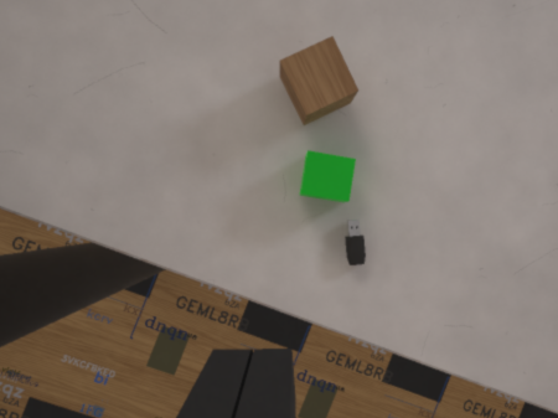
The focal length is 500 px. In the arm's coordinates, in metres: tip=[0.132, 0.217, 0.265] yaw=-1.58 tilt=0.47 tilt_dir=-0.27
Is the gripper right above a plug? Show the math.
Plug: at (355, 243)
Going straight down, the gripper lands at: (273, 259)
Error right in the image: about 0.059 m
Error up in the image: about 0.012 m
Image right, in the arm's axes = (cos(yaw), sin(yaw)) = (cos(-1.58), sin(-1.58)) = (-0.009, -1.000)
Image up, in the arm's axes = (-sin(yaw), cos(yaw)) = (1.000, -0.009)
Move = error right * image right + error up * image up = 0.059 * (-0.009, -1.000) + 0.012 * (1.000, -0.009) = (0.011, -0.059) m
Goal = tip + move = (0.132, 0.217) + (0.011, -0.059) = (0.143, 0.158) m
Length of the move = sqrt(0.011^2 + (-0.059)^2) = 0.060 m
Lined up (within 0.02 m)? 0.060 >= 0.02, so no
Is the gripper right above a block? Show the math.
Block: at (327, 176)
Going straight down, the gripper lands at: (273, 259)
Error right in the image: about 0.038 m
Error up in the image: about 0.058 m
Image right, in the arm's axes = (cos(yaw), sin(yaw)) = (cos(-1.58), sin(-1.58)) = (-0.009, -1.000)
Image up, in the arm's axes = (-sin(yaw), cos(yaw)) = (1.000, -0.009)
Move = error right * image right + error up * image up = 0.038 * (-0.009, -1.000) + 0.058 * (1.000, -0.009) = (0.058, -0.039) m
Goal = tip + move = (0.132, 0.217) + (0.058, -0.039) = (0.190, 0.178) m
Length of the move = sqrt(0.058^2 + (-0.039)^2) = 0.070 m
Lined up (within 0.02 m)? 0.070 >= 0.02, so no
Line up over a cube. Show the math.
Cube: at (318, 80)
Going straight down, the gripper lands at: (273, 259)
Error right in the image: about 0.031 m
Error up in the image: about 0.120 m
Image right, in the arm's axes = (cos(yaw), sin(yaw)) = (cos(-1.58), sin(-1.58)) = (-0.009, -1.000)
Image up, in the arm's axes = (-sin(yaw), cos(yaw)) = (1.000, -0.009)
Move = error right * image right + error up * image up = 0.031 * (-0.009, -1.000) + 0.120 * (1.000, -0.009) = (0.120, -0.032) m
Goal = tip + move = (0.132, 0.217) + (0.120, -0.032) = (0.252, 0.185) m
Length of the move = sqrt(0.120^2 + (-0.032)^2) = 0.124 m
Already lined up (within 0.02 m)? 0.124 >= 0.02, so no
